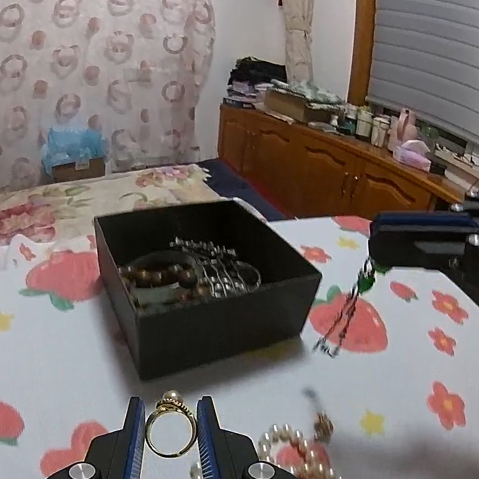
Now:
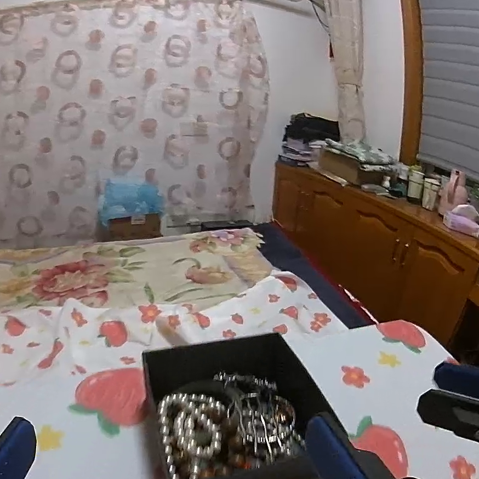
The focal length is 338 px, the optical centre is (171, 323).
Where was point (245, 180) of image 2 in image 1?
[189, 122]
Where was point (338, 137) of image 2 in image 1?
[285, 79]
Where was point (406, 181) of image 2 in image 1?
[355, 120]
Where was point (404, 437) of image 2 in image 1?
[374, 304]
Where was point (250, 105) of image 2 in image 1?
[194, 50]
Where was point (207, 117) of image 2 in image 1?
[152, 62]
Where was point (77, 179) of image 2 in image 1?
[19, 130]
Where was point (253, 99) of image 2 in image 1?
[198, 44]
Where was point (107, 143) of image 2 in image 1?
[49, 92]
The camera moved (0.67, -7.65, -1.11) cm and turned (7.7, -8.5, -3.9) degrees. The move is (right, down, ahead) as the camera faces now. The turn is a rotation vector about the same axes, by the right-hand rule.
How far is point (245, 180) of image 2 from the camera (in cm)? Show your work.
Match in image 1: (189, 122)
Lens distortion: too large to triangulate
Estimated depth ~ 201.3 cm
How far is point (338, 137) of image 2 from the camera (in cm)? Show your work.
Match in image 1: (285, 79)
Lens distortion: too large to triangulate
Estimated depth ~ 168.4 cm
